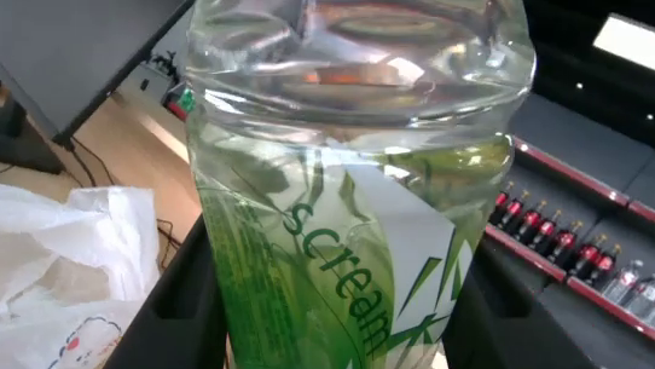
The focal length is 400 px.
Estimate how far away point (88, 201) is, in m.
0.39
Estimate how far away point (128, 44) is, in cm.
51.7
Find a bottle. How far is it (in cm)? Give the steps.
Position in the image: (620, 283)
Edge pixels: (608, 299), (639, 260)
Apparent size = √((639 − 608)² + (299 − 260)²) = 50 px
Real size ≈ 22.4 cm
Distance = focal length × real size ÷ apparent size = 400 × 22.4 ÷ 50 = 179.2 cm
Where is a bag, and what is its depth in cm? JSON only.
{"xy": [38, 275], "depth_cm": 36.6}
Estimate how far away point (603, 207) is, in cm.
189.7
